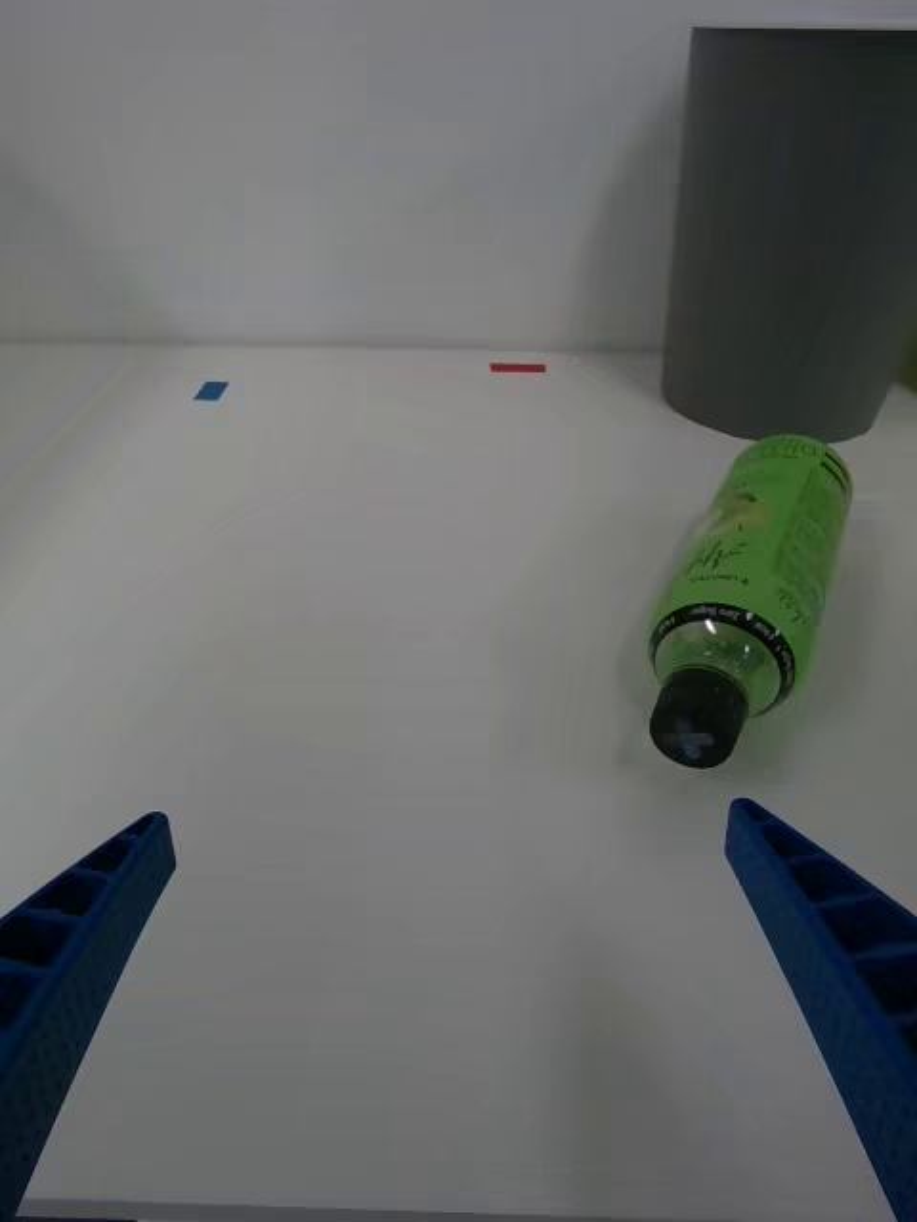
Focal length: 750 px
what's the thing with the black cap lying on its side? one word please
bottle
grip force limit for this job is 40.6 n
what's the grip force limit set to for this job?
the grip force limit is 40.6 n.
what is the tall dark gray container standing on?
it's standing on the white surface, near the back wall.
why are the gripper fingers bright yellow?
they're blue, not yellow
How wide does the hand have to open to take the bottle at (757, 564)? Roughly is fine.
About 6 cm.
